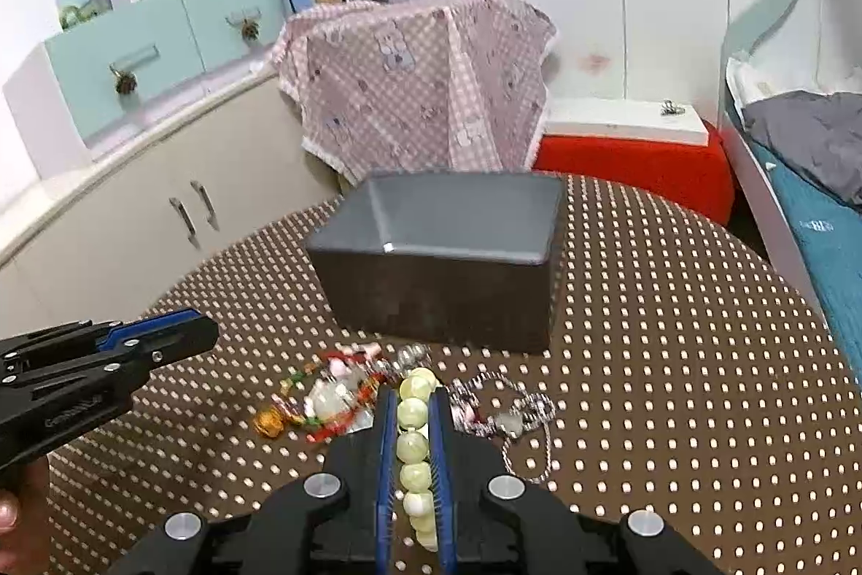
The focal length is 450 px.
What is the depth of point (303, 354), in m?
0.292
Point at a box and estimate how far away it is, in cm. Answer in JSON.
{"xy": [432, 255], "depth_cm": 23.1}
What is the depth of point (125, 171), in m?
0.713
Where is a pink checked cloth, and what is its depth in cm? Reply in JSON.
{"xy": [437, 80], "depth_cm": 95.7}
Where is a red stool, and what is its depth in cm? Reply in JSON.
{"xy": [692, 176], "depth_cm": 119.2}
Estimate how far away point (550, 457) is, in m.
0.201
